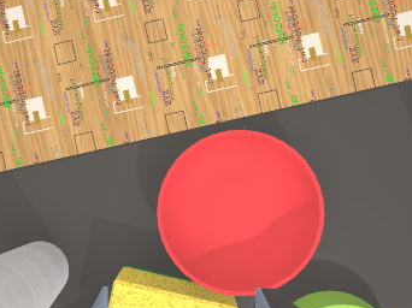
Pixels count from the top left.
farther object (the surface at 88,143 | the bowl seen at 240,212)	The surface at 88,143.
nearer of the surface at 34,68 and the surface at 105,205	The surface at 105,205.
more distant of the surface at 37,7 / the surface at 351,277	The surface at 37,7.
depth at the surface at 240,157	0.27m.
